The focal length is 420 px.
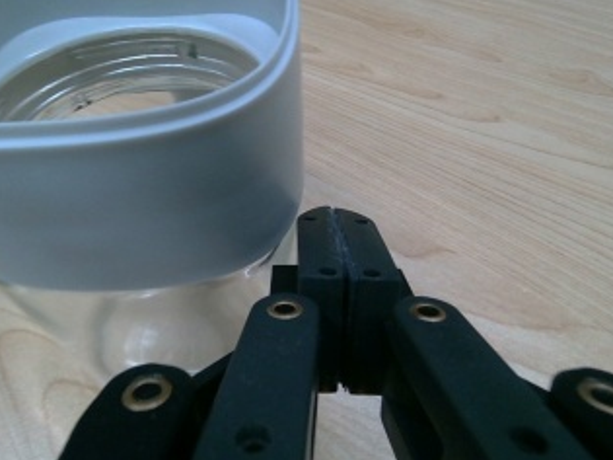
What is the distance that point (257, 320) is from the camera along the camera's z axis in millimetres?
70

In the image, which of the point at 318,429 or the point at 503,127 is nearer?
the point at 318,429

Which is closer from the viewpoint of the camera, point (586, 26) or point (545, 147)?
point (545, 147)

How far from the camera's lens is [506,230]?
17.6 cm

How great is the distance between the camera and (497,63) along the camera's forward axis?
25.9 centimetres

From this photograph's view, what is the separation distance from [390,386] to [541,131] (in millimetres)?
192

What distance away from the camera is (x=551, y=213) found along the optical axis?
7.15 inches

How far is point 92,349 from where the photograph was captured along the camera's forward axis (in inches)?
5.65

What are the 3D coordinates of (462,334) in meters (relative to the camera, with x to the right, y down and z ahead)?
(0.025, 0.016, 0.067)

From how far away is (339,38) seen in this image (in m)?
0.278

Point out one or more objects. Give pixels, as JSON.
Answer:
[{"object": "grey collar", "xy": [109, 180]}]

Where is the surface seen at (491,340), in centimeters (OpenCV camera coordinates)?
(6.3, 3.8, 14.6)

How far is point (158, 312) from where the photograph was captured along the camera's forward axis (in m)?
0.154

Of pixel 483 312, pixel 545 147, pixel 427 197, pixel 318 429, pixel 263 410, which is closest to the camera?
pixel 263 410

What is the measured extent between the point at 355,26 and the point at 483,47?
8.5cm

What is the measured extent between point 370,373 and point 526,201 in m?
0.140

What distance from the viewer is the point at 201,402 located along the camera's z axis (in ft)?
0.202

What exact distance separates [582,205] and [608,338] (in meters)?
0.063
